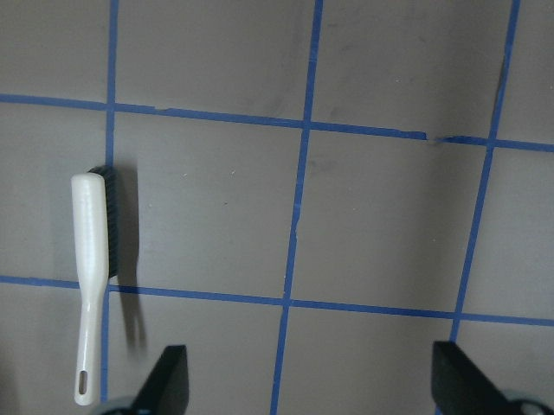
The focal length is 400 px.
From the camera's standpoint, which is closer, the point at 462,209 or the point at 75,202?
the point at 75,202

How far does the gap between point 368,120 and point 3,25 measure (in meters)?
0.455

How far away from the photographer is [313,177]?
1.695ft

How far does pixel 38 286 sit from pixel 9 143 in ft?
0.625

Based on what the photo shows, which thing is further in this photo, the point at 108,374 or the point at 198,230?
the point at 108,374

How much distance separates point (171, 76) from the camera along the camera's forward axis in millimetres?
491

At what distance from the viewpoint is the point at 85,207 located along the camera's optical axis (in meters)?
0.461

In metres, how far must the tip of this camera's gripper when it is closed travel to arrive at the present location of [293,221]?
0.369

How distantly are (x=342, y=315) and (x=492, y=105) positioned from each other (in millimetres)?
334

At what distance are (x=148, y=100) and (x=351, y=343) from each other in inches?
16.57

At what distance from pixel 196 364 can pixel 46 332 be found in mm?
210

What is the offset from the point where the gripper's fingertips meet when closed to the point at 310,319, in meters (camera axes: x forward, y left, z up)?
(0.393, -0.032, -0.095)

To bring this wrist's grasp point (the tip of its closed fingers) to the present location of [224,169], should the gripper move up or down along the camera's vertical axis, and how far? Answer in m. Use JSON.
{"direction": "up", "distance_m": 0.107}

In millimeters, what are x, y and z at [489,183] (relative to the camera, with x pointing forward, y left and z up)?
(521, -275, 32)

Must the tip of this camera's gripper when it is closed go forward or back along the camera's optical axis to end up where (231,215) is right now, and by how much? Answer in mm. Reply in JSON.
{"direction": "forward", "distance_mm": 364}

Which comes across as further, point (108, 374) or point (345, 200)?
point (108, 374)

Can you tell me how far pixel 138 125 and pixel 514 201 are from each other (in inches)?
19.43

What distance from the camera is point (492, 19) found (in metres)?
0.483

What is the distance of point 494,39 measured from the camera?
488mm

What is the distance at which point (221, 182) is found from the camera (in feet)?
1.694

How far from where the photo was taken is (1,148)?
19.80 inches

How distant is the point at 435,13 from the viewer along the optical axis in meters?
0.481

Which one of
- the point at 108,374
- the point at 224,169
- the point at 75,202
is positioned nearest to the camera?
the point at 75,202

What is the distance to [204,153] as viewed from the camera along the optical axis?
1.669 feet

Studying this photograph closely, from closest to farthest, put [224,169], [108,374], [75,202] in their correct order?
1. [75,202]
2. [224,169]
3. [108,374]

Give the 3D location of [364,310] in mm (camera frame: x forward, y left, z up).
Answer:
(552, -119, -141)

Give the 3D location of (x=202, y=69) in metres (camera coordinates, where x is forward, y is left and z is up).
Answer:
(0.490, 0.092, 0.170)
